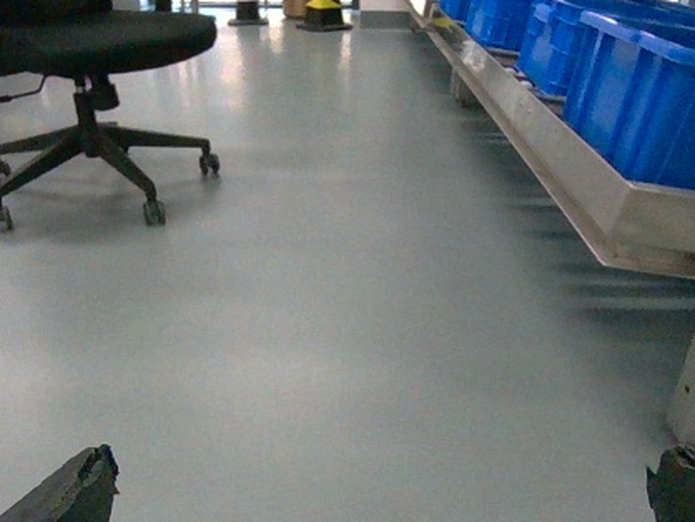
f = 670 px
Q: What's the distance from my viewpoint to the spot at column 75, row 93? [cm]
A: 174.1 centimeters
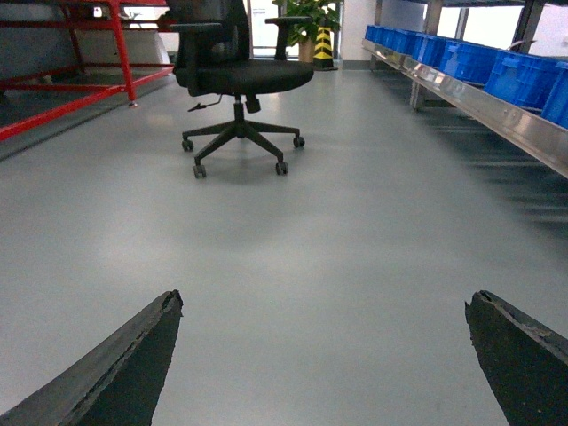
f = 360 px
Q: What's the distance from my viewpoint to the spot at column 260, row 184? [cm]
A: 153.0 centimeters
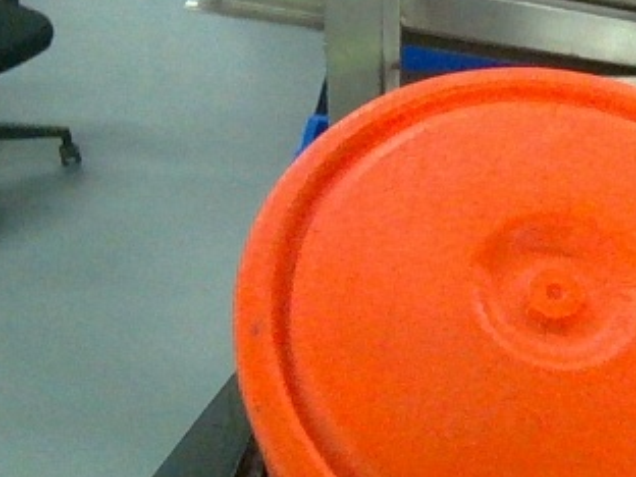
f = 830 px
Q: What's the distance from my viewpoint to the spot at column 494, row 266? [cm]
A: 6.4 centimeters
